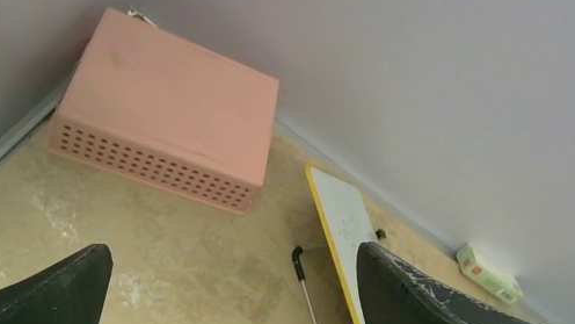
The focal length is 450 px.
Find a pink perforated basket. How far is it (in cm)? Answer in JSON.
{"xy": [160, 112], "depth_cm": 57.6}
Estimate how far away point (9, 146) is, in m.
0.573
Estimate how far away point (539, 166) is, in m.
0.642
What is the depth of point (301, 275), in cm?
65.2
